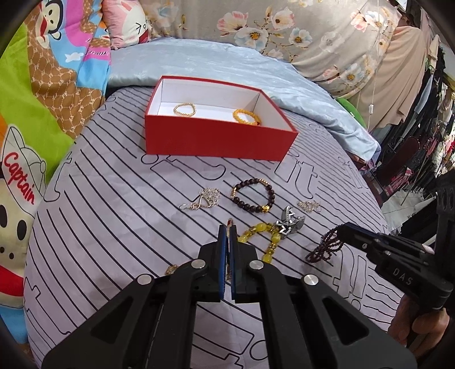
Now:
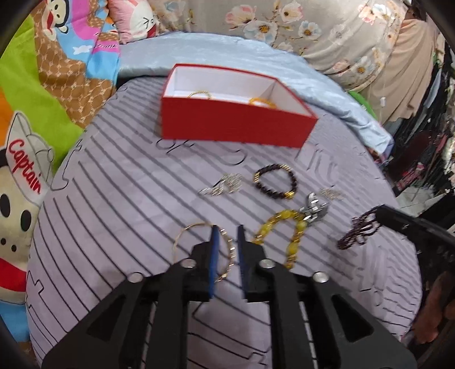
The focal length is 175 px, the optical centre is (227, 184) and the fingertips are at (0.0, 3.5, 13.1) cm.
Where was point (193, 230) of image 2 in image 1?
[173, 243]
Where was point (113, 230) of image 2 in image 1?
[102, 241]
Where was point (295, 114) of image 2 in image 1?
[276, 129]
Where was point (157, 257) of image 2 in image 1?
[142, 267]
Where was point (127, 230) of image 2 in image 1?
[114, 242]
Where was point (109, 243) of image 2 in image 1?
[99, 253]
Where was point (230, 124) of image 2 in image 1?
[210, 140]
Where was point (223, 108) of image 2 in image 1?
[205, 125]
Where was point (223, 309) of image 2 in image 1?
[202, 314]
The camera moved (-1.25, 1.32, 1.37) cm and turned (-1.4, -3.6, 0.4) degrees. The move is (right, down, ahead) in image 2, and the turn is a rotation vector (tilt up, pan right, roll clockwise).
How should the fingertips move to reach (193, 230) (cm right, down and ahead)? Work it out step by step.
Match in image 1: (173, 243)
Lens distortion: small
Without the rotation = (173, 243) rotated by (1.4, 3.6, -0.4) degrees = (186, 238)
Parallax in y = 238 - 230 = 8 px, too small to triangulate
Depth: about 16.0 cm
Right of the camera: about -3.3 cm
Down from the camera: about 4.4 cm
Offset = (right, down, depth) - fingertips = (-3.3, 4.4, 16.0) - (0.0, 3.5, 13.1) = (-3.3, 0.9, 2.9) cm
Between the fingers? no
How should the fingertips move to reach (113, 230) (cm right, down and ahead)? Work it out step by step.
Match in image 1: (102, 241)
Lens distortion: too large to triangulate
Depth: about 13.7 cm
Right of the camera: about -10.8 cm
Down from the camera: about 4.3 cm
Offset = (right, down, depth) - fingertips = (-10.8, 4.3, 13.7) - (0.0, 3.5, 13.1) = (-10.8, 0.8, 0.6) cm
Between the fingers? no
